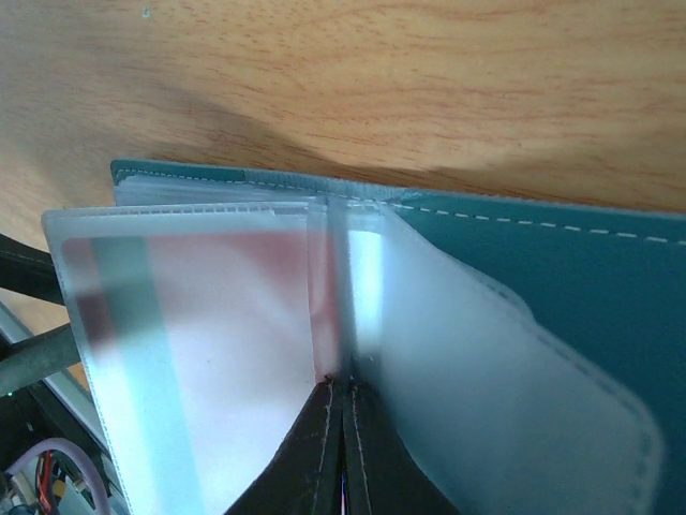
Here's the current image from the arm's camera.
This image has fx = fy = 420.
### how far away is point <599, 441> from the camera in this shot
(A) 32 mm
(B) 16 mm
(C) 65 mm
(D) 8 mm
(C) 65 mm

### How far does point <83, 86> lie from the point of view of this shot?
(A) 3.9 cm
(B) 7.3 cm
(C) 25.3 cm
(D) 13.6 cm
(D) 13.6 cm

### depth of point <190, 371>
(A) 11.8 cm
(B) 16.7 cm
(A) 11.8 cm

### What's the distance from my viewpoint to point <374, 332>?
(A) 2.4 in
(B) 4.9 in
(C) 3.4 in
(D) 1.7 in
(C) 3.4 in

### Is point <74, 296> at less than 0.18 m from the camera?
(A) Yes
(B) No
(A) Yes

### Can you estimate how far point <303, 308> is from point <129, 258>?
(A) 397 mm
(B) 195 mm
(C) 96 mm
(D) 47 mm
(D) 47 mm

